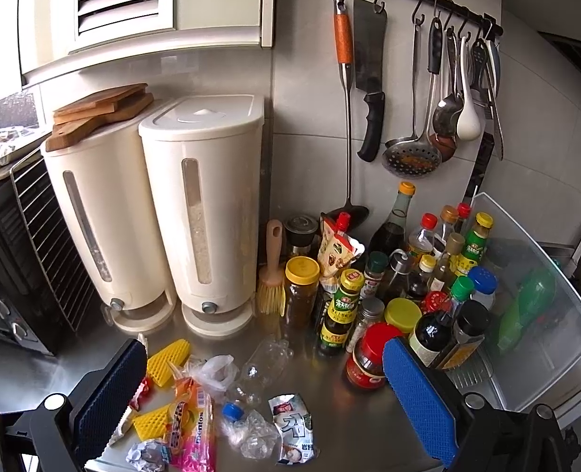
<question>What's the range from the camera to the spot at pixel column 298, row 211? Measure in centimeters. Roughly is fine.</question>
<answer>Depth: 58 centimeters.</answer>
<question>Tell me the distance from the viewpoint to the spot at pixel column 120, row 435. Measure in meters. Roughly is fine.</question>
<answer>About 0.32 meters from the camera.</answer>
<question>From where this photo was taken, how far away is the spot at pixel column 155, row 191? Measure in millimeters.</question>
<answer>About 362 millimeters from the camera.</answer>
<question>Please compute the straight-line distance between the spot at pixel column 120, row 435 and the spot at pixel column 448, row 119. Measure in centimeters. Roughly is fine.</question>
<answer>Looks like 76 centimeters.</answer>
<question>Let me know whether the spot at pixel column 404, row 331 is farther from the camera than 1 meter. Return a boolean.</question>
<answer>False</answer>
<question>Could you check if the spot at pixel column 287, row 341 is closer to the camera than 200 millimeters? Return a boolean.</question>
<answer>False</answer>
